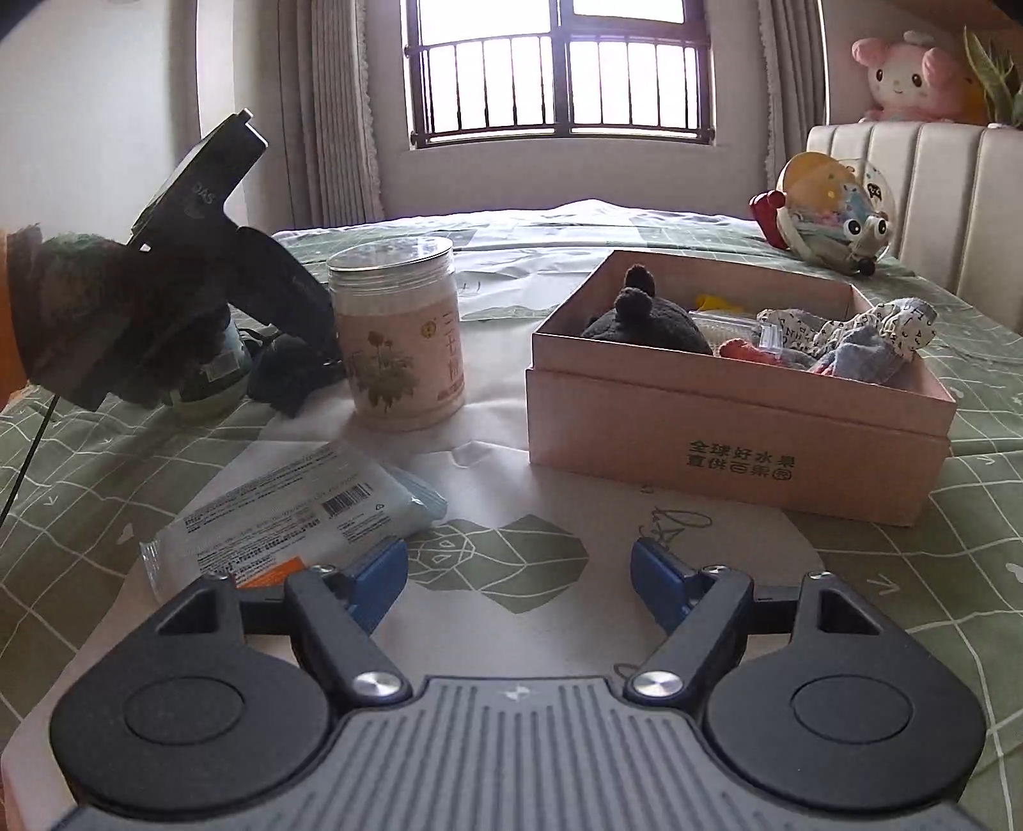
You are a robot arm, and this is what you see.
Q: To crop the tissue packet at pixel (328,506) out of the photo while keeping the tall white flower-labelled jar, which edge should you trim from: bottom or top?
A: bottom
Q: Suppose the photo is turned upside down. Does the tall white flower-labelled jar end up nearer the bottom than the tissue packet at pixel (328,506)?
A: yes
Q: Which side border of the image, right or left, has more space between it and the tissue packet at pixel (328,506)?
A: right
